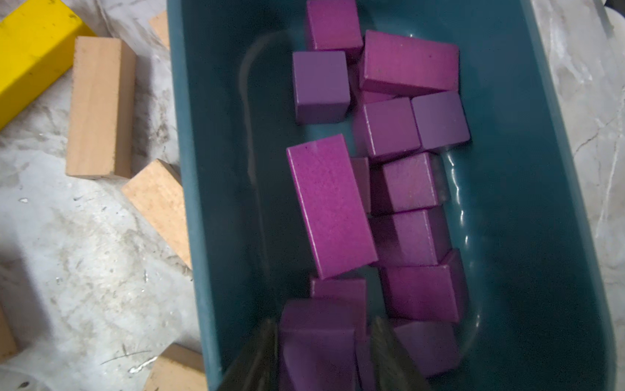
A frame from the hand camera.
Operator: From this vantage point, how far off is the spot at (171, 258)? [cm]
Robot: It's 15.2 centimeters away.
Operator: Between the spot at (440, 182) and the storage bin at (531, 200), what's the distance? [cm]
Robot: It comes to 4.5 centimeters.
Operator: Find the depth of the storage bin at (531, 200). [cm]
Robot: I'd say 12.5 centimeters.
